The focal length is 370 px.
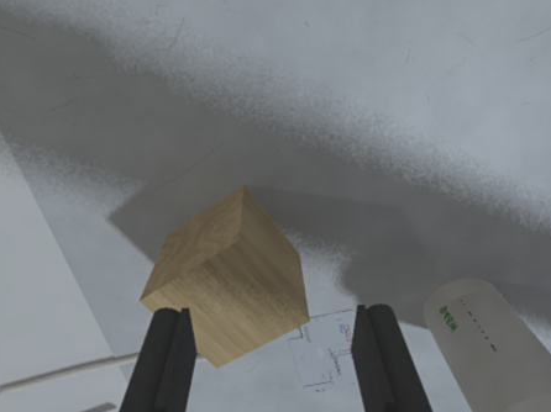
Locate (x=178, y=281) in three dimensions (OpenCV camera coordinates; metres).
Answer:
(-0.046, 0.036, 0.175)

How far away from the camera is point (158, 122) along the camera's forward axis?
202 mm

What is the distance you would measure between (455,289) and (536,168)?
0.091 meters

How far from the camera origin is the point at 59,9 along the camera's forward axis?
0.576 ft

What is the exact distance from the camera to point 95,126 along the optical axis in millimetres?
201

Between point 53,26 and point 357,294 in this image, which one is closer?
point 53,26

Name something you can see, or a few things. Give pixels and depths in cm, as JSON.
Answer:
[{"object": "bottle", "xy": [505, 371], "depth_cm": 19.5}, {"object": "block", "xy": [230, 279], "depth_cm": 17.6}, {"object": "card", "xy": [325, 352], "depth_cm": 28.8}]

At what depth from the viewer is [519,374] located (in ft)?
0.627

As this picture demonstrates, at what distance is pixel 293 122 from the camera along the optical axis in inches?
8.03

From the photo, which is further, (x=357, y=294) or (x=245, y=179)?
(x=357, y=294)

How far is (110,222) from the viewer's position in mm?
229

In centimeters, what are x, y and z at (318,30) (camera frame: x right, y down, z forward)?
(2.1, -8.6, 18.3)

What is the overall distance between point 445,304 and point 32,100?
0.910ft

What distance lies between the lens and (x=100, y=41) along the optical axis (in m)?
0.182

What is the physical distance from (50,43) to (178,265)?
12.6 centimetres

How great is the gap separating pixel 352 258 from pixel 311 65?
12.6 centimetres

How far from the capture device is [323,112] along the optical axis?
0.202m
